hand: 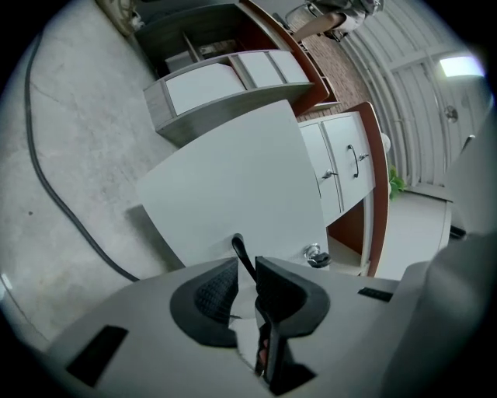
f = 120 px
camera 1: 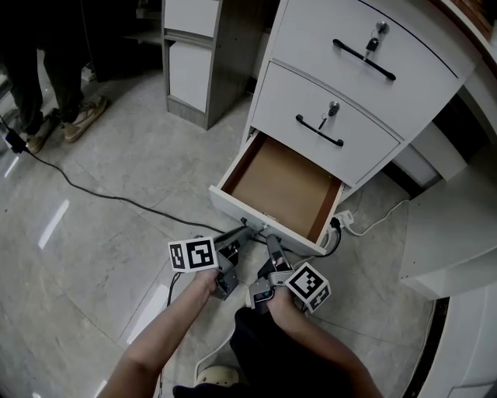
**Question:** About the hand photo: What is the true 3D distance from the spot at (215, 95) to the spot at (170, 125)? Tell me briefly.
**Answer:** Close to 188 mm.

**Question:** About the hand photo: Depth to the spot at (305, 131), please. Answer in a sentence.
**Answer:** That's 268 mm.

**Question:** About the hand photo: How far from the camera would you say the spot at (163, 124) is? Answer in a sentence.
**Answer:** It's about 310 mm away.

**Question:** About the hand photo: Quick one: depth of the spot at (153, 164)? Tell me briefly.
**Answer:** 253 mm.

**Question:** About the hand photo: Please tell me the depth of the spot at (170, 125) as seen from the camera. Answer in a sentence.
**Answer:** It's 327 mm away.

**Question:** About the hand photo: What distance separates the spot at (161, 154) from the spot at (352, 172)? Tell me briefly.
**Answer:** Looks like 632 mm.

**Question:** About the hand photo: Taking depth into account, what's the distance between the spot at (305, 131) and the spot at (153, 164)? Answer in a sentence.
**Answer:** It comes to 409 mm.

